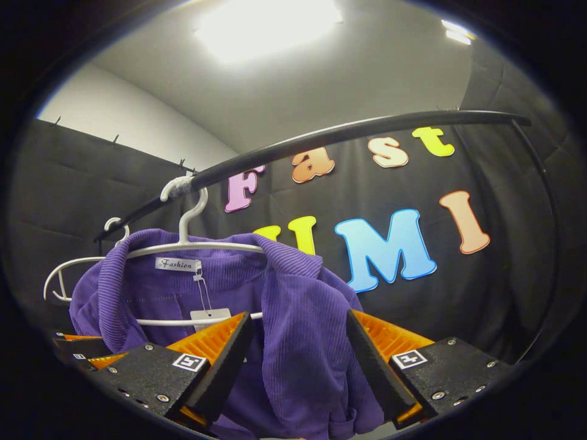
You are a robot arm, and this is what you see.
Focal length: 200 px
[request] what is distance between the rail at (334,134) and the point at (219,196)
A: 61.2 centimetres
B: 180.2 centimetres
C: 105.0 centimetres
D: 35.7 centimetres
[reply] C
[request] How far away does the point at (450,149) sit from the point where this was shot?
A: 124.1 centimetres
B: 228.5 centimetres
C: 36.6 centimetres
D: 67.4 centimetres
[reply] D
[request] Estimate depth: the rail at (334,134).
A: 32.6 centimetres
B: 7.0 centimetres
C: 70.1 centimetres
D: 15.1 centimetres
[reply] D
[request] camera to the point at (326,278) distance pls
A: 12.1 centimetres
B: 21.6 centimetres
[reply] B
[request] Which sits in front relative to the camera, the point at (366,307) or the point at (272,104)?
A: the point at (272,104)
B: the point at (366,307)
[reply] B
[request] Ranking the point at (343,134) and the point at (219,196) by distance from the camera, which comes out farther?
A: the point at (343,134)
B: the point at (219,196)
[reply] B
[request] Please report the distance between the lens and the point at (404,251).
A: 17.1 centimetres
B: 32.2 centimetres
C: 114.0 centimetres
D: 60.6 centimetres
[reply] D
